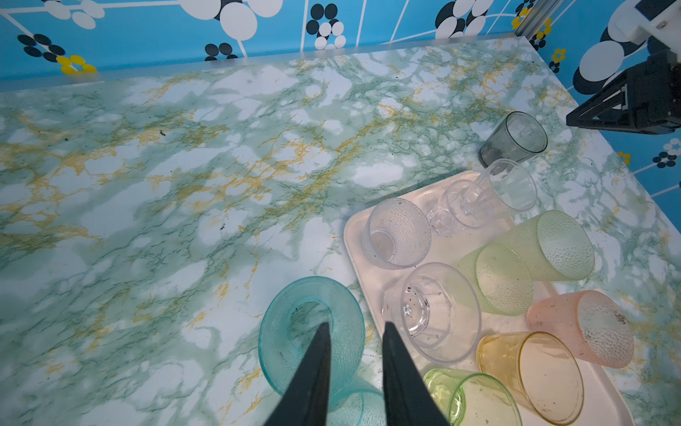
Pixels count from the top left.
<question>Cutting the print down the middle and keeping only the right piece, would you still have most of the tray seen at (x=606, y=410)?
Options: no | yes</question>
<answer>yes</answer>
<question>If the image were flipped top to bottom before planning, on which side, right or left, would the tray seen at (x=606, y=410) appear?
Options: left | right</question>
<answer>right</answer>
